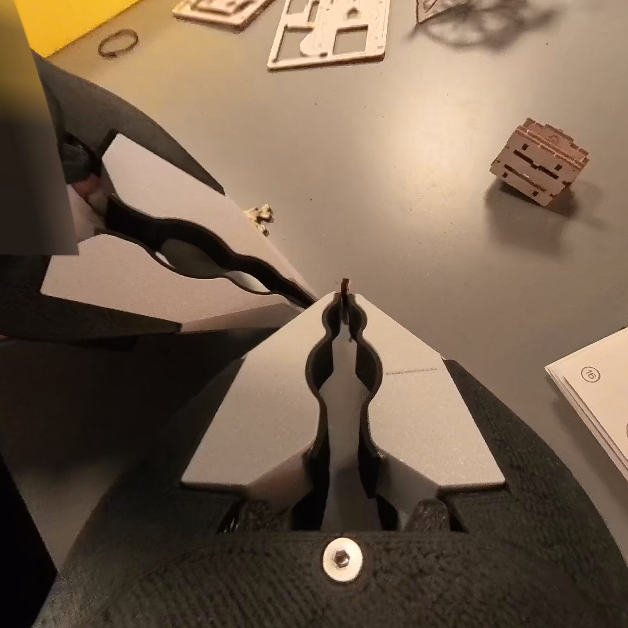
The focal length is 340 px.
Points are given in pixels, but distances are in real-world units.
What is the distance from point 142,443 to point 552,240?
22.4 cm

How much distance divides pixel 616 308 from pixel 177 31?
408mm

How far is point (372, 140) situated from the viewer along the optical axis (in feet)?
0.710

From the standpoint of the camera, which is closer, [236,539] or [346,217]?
[236,539]

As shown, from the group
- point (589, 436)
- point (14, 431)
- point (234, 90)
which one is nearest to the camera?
point (589, 436)

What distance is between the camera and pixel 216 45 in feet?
0.998

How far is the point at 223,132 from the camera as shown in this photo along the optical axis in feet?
0.830

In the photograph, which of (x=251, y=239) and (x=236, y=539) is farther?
(x=251, y=239)

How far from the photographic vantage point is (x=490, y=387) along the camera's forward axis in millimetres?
138

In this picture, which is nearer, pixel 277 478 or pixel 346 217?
pixel 277 478

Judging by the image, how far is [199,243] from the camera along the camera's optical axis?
150 millimetres

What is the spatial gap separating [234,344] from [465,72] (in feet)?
0.764

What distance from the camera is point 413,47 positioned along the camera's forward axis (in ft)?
0.807

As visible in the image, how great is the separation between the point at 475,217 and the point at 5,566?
34.7 cm

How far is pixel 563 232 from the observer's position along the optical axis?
159 mm

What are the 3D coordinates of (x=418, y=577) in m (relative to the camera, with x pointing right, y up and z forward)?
(0.015, -0.038, 0.045)

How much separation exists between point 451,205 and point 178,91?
0.794ft

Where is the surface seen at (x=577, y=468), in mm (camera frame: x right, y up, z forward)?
(102, -60, 117)

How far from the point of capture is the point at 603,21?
213mm

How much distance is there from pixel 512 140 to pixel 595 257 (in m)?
0.069

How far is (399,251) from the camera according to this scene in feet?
0.581

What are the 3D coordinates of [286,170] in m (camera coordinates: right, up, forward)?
(-0.016, 0.092, 0.223)

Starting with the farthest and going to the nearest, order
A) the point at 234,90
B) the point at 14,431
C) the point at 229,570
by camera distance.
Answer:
the point at 234,90
the point at 14,431
the point at 229,570
